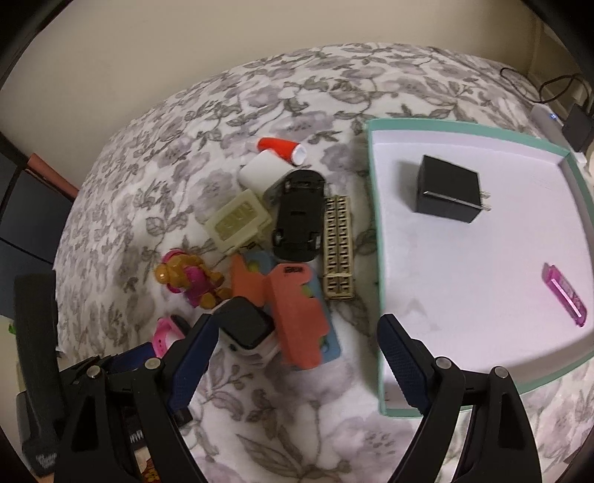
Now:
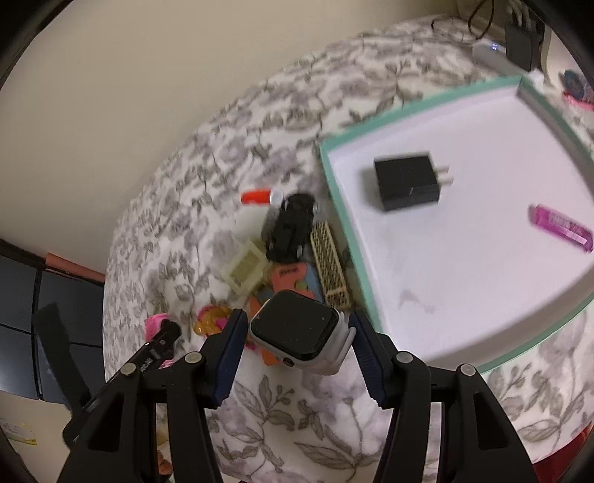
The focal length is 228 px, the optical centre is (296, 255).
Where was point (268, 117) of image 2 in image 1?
[313, 79]
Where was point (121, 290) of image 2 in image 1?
[89, 208]
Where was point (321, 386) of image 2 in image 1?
[287, 379]
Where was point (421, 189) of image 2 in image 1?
[461, 203]
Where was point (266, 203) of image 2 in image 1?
[286, 157]
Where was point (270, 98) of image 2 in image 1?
[320, 64]
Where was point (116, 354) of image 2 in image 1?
[64, 275]
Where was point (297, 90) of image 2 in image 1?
[351, 67]
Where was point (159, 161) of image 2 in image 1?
[176, 90]
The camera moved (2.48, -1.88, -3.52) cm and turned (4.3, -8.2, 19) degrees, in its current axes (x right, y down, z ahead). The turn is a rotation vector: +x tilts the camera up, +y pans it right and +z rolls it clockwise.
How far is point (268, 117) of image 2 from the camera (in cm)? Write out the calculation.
In image 1: (313, 79)
Lens distortion: too large to triangulate
Depth by eye ≈ 32.0 cm
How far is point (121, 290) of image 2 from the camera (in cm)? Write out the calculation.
In image 1: (89, 208)
Lens distortion: too large to triangulate
Depth by eye ≈ 48.8 cm
